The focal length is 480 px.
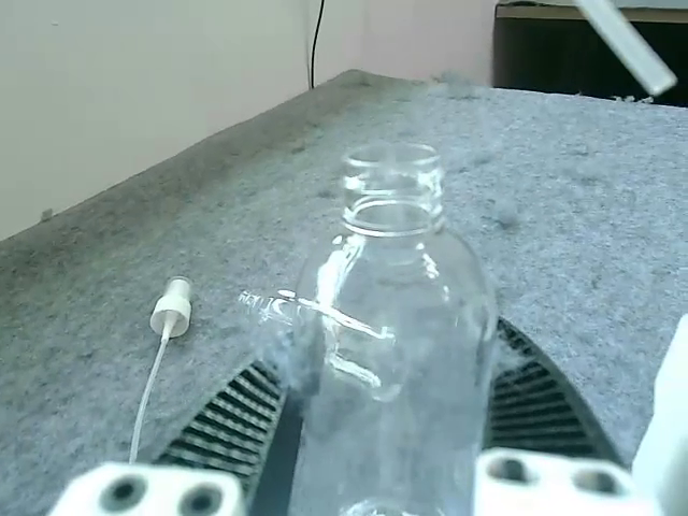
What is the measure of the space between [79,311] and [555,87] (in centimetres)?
110.2

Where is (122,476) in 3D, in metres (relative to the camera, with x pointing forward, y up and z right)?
(0.077, -0.034, -0.035)

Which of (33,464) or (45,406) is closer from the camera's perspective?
(33,464)

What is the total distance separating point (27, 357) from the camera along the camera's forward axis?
0.308 meters

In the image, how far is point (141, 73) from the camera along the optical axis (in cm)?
49.0

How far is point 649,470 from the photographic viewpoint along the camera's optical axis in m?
0.206

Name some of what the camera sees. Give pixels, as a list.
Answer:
- dip tube (624,44)
- uncapped bottle (392,356)

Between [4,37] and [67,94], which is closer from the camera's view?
[4,37]

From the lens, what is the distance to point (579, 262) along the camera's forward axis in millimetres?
325

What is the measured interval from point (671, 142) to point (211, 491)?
1.682 feet

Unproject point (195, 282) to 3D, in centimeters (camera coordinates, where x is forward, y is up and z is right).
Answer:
(35.3, -1.8, -10.8)

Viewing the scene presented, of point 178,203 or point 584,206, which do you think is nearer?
point 584,206

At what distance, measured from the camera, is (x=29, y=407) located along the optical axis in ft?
0.901

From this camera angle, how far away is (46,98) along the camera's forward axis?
1.409 ft

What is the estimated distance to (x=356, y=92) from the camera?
0.655m

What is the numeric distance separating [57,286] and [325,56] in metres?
0.486

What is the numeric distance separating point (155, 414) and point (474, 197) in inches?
11.40

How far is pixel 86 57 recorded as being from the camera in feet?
1.458
